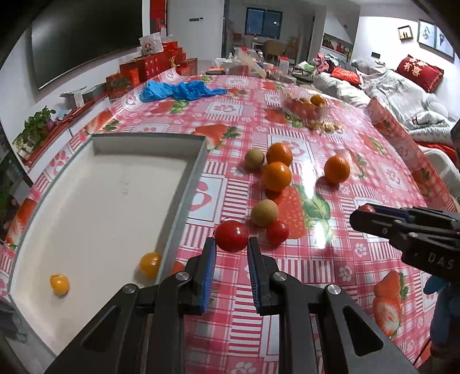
<question>Which way does the shallow white tray at (118, 203) need to move, left or right, to be horizontally centred in the photo?</question>
<answer>right</answer>
<question>Where the shallow white tray at (118, 203) is the reference, is the red cherry tomato at (230, 234) right or left of it in the photo?</question>
<answer>right</answer>
<question>Quick one: the red cherry tomato at (230, 234) narrower than 10 mm?</question>
<answer>no</answer>
<question>Which is it for the shallow white tray at (118, 203) to reach the red cherry tomato at (230, 234): farther from the camera, or closer to it?</question>
<answer>closer</answer>
